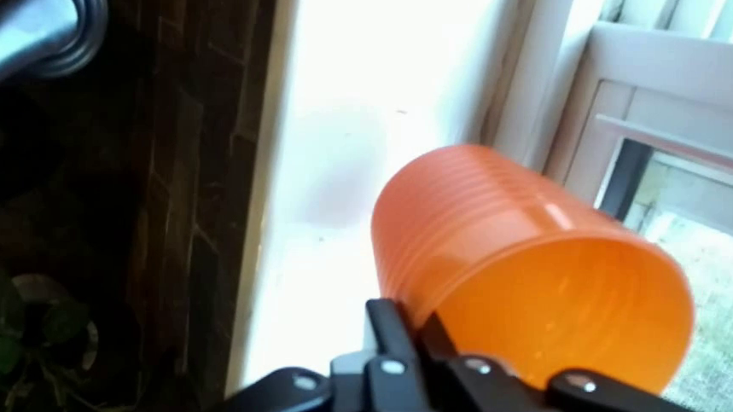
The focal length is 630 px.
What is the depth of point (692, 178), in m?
0.250
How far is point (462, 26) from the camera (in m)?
0.225
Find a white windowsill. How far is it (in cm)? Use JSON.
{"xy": [321, 226], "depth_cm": 23.9}
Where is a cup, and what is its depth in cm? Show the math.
Location: (457, 204)
Opposite edges: (378, 198), (683, 358)
Span in pixels = √((683 - 378)² + (358 - 198)²) = 344 px
Actual span ≈ 9.7 cm
Depth = focal length · actual span / span in pixels = 630 · 9.7 / 344 = 17.8 cm
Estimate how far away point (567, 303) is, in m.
0.190
